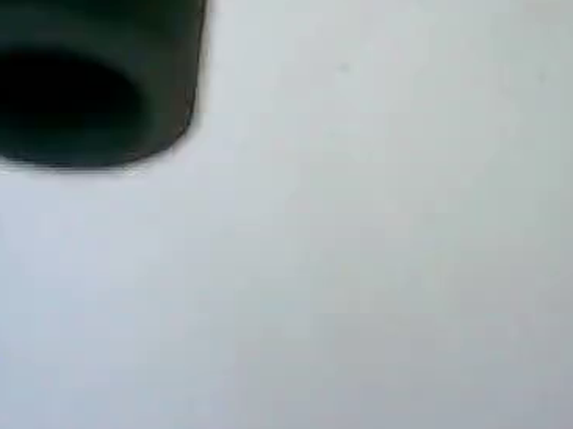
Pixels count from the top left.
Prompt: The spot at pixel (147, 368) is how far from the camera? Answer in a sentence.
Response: It's roughly 26.5 cm from the lens.

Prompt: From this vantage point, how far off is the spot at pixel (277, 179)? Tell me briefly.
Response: Looks like 22.9 cm.

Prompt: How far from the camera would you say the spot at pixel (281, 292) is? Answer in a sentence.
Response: It's roughly 24.2 cm from the lens.

